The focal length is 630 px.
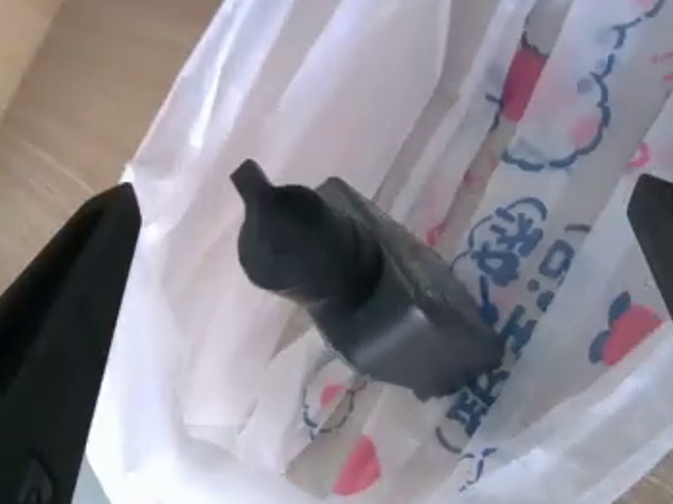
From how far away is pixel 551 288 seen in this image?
264 mm

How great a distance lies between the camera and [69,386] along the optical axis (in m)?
0.090

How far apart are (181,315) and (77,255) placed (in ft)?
0.688

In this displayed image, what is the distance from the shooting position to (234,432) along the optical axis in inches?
11.16

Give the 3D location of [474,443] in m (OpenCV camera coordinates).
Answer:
(0.057, 0.079, 0.261)

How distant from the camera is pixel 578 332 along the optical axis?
25.4cm

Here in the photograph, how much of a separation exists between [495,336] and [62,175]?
0.359 m

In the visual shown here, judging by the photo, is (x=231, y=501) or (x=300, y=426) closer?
(x=231, y=501)

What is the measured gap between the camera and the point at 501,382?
268mm

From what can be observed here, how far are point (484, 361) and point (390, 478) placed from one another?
6.6 cm

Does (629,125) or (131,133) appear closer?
(629,125)

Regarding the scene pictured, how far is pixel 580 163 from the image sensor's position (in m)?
0.272

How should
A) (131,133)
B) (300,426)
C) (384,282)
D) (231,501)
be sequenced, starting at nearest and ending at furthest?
(384,282) < (231,501) < (300,426) < (131,133)

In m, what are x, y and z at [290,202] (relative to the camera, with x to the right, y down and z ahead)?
(-0.013, -0.014, 0.176)

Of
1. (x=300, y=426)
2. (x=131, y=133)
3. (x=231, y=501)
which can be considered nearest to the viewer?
(x=231, y=501)

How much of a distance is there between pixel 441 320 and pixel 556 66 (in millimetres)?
152

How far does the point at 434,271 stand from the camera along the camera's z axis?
0.238m

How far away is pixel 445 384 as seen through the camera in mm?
257

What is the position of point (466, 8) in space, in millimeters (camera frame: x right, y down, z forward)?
(64, -120, 305)

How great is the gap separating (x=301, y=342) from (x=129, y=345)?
0.279 feet

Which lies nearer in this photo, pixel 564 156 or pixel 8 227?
pixel 564 156

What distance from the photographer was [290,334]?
311 mm

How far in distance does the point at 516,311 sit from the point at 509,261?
22 mm
